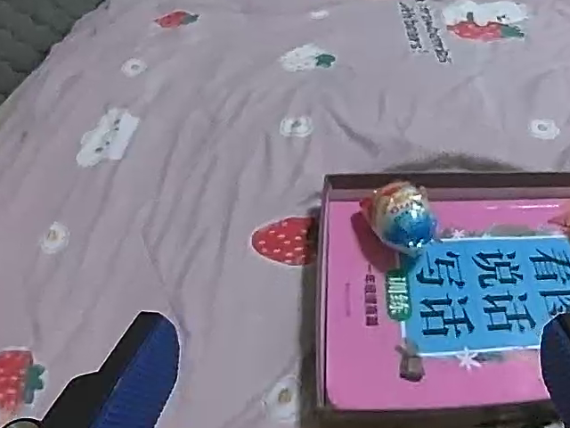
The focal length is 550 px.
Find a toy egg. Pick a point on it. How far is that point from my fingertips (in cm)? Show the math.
Where the fingertips would meet: pixel (363, 315), depth: about 13.1 cm
Toy egg: pixel (400, 209), depth: about 43.8 cm
Ahead = object depth - fingertip depth = 43.8 - 13.1 = 30.7 cm
Right of the fingertips: about 2.8 cm
Down from the fingertips: about -0.4 cm
Total distance = sqrt(ahead^2 + right^2 + down^2) = sqrt(30.7^2 + 2.8^2 + (-0.4)^2) = 30.8 cm
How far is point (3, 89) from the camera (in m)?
0.670
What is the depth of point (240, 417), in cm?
33.9
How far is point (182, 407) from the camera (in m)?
0.339
